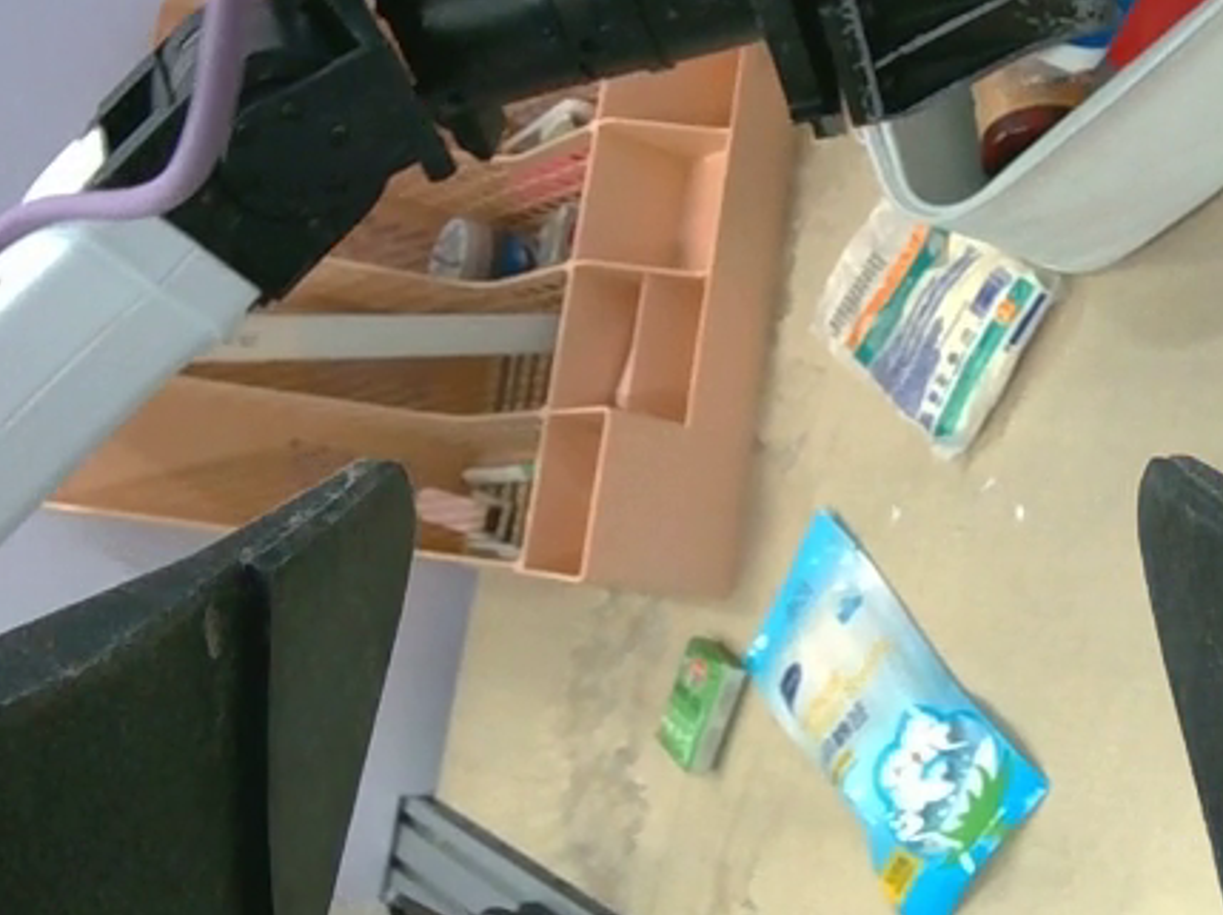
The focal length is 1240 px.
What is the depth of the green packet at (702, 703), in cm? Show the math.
Physical span ≈ 6.2 cm
Endpoints: (682, 765), (722, 644)
Span in pixels = √((722 − 682)² + (765 − 644)²) = 127 px
Distance from the camera = focal length × physical span ÷ span in pixels = 1240 × 6.2 ÷ 127 = 60.5 cm
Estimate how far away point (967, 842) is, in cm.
47.0
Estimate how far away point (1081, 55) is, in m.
0.388
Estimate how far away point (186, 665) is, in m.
0.094
